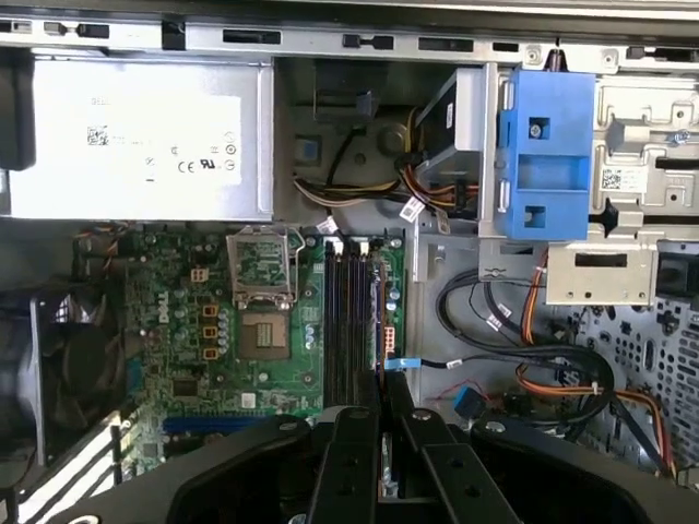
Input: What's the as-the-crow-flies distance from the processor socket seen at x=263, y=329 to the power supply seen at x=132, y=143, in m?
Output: 0.196 meters
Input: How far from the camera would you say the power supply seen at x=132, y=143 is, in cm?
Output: 21.2 centimeters
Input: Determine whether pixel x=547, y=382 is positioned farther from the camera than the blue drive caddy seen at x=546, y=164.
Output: Yes
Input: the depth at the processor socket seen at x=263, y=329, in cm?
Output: 36.7 centimeters
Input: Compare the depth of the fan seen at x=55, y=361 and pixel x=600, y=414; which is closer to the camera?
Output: The fan seen at x=55, y=361
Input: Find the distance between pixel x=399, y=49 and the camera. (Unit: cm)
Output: 20.6 centimeters
